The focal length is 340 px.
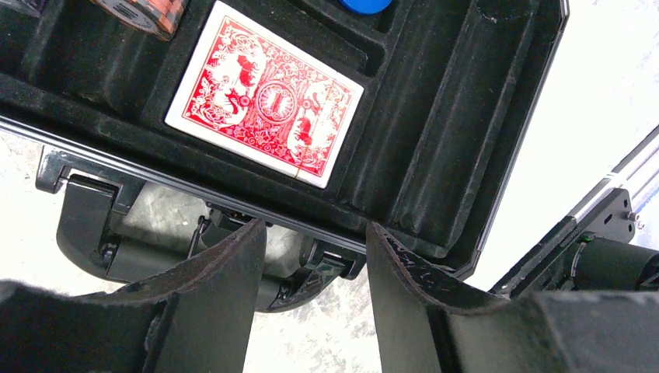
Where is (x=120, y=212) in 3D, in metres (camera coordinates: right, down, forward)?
(-0.089, 0.010, 0.142)

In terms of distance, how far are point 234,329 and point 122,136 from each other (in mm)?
92

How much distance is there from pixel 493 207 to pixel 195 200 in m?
0.190

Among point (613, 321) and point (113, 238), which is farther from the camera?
point (113, 238)

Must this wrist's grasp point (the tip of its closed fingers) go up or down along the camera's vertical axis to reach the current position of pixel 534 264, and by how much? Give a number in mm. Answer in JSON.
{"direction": "down", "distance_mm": 59}

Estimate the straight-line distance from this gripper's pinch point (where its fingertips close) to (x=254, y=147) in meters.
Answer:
0.057

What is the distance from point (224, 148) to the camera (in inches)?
6.63

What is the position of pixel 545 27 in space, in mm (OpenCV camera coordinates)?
(153, -114, 235)

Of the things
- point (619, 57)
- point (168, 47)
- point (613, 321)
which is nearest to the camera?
point (613, 321)

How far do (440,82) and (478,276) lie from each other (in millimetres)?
180

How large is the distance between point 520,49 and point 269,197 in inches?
8.20

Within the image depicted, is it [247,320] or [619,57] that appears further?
[619,57]

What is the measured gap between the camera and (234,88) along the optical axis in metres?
0.168

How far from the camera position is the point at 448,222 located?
23.3cm

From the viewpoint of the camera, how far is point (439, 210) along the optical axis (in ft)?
0.784

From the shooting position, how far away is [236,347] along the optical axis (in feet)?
0.347

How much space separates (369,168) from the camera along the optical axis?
0.226 meters

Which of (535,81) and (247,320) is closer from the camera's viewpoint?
(247,320)

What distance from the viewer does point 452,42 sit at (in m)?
0.231

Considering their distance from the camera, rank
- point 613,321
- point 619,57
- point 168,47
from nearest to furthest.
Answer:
1. point 613,321
2. point 168,47
3. point 619,57

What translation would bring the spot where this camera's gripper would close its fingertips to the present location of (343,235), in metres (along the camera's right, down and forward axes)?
(0.014, 0.007, 0.030)

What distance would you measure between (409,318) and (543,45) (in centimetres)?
24.5

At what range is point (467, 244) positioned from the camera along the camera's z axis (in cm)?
22.7

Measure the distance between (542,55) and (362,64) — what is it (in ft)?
0.425

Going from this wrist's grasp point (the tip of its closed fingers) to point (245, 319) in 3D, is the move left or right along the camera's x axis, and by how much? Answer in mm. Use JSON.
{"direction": "left", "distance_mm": 23}

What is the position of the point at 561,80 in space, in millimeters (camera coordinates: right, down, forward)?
(222, -103, 316)

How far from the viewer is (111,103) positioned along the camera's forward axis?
0.521 ft
